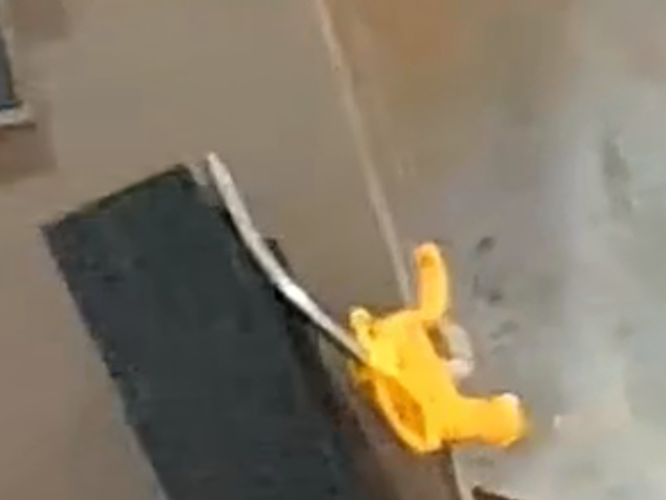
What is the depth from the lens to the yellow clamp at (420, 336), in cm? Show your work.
Edges: (413, 250), (516, 445)
Real size parallel to the image plane ≈ 8.7 cm
Size in pixels = √((516 − 413)² + (445 − 250)²) = 221 px
Focal length ≈ 1630 px
Depth = focal length × real size ÷ size in pixels = 1630 × 8.7 ÷ 221 = 64.2 cm
